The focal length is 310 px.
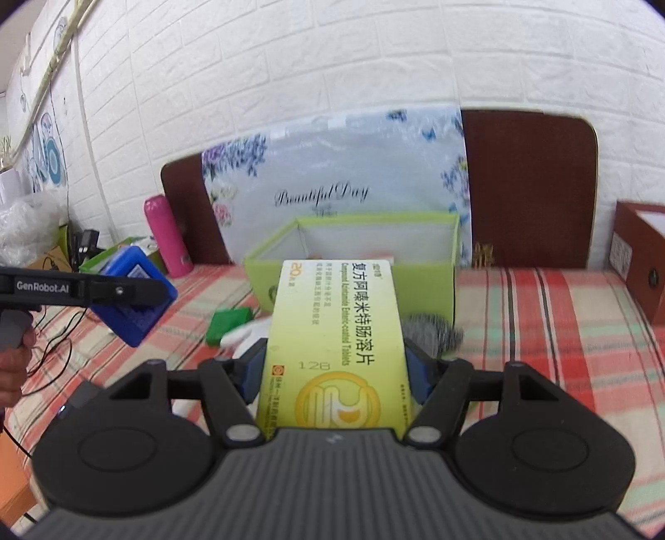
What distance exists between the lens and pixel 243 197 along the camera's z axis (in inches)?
22.09

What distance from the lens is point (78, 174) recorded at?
2.666 feet

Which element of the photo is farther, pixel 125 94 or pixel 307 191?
pixel 125 94

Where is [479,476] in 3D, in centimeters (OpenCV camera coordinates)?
(2.6, 3.6, 4.0)

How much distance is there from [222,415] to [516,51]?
506 mm

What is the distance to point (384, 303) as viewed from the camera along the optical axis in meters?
0.148

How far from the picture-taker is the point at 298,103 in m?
0.463

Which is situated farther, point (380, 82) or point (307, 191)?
point (307, 191)

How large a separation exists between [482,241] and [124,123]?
88.4cm

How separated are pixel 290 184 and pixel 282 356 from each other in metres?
0.430

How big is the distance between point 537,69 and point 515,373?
1.491 feet

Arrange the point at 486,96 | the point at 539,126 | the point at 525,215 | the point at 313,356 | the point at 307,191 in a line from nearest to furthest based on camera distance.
the point at 313,356 → the point at 539,126 → the point at 486,96 → the point at 525,215 → the point at 307,191

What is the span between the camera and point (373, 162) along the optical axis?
1.460 ft

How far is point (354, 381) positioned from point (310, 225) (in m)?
0.434

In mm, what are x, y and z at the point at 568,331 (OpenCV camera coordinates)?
(280, 75, 284)

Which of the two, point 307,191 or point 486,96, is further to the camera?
point 307,191

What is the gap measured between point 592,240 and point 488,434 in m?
0.494

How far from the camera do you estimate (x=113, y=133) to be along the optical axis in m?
0.652

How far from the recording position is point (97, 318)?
54.1cm

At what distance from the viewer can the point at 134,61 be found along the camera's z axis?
0.517 meters

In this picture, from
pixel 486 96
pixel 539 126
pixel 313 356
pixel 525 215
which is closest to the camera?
pixel 313 356

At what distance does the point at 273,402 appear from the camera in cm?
11.2

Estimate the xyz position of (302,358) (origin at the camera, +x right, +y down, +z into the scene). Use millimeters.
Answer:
(-13, 38, 126)
